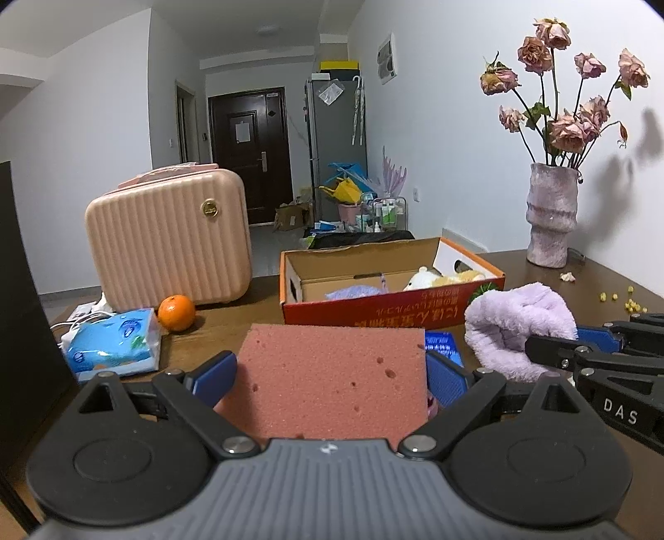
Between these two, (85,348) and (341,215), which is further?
(341,215)

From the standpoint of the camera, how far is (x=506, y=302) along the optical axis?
186 millimetres

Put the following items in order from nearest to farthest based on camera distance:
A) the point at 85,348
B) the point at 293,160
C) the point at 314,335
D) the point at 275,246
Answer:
the point at 314,335 < the point at 85,348 < the point at 275,246 < the point at 293,160

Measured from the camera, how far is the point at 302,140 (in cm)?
444.9

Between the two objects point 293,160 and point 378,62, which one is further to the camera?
point 293,160

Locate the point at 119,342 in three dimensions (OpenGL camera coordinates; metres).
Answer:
(-0.284, -0.086, -0.342)

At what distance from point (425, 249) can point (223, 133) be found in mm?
4556

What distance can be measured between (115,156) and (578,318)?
10.271 feet

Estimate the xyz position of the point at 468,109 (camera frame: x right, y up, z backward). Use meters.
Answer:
(0.621, 0.764, -1.155)

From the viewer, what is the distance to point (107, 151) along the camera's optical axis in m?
2.092

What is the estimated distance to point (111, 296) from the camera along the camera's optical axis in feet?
1.589

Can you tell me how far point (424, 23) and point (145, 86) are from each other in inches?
89.04

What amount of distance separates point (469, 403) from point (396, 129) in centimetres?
232.4

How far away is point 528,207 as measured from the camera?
62.1 centimetres

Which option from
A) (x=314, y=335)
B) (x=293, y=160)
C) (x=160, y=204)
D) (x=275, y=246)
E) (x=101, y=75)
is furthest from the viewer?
(x=293, y=160)

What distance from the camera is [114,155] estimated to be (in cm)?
212.5

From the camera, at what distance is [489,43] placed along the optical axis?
849 millimetres

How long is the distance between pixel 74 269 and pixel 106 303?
2.903 meters

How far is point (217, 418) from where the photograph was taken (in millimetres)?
70

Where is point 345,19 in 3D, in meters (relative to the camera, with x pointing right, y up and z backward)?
(0.159, 2.804, -2.506)

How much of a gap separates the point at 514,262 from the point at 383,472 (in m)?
0.747

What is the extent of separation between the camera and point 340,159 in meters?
2.946
